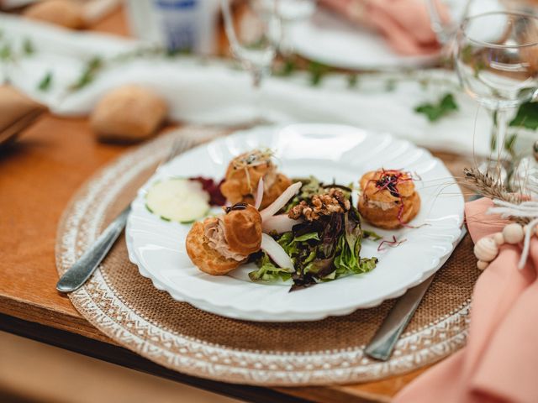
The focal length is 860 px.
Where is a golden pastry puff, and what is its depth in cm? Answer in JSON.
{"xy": [224, 239], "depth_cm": 64.0}
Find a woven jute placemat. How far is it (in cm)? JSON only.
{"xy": [245, 339], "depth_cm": 62.3}
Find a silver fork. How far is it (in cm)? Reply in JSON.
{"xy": [107, 238], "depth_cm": 72.7}
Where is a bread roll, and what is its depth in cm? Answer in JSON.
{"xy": [128, 114], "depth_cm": 88.8}
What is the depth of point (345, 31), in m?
1.081
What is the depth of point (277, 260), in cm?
65.8
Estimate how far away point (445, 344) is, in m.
0.609
